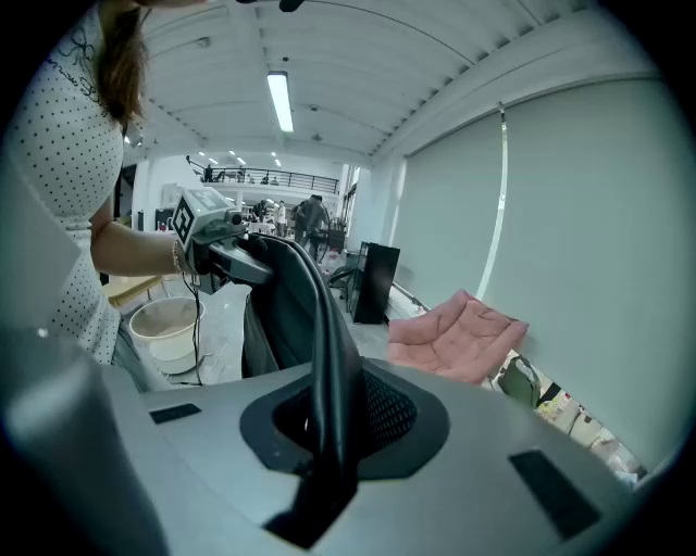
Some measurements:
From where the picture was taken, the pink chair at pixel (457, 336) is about 42 in away.
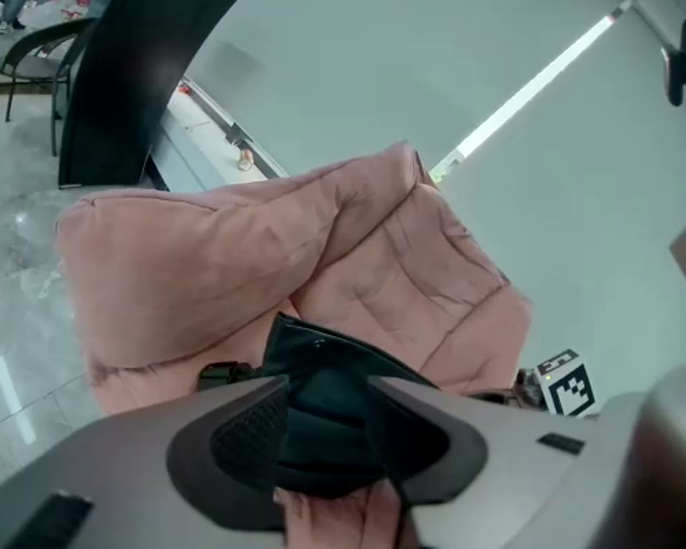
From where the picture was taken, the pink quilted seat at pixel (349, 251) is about 20 in away.
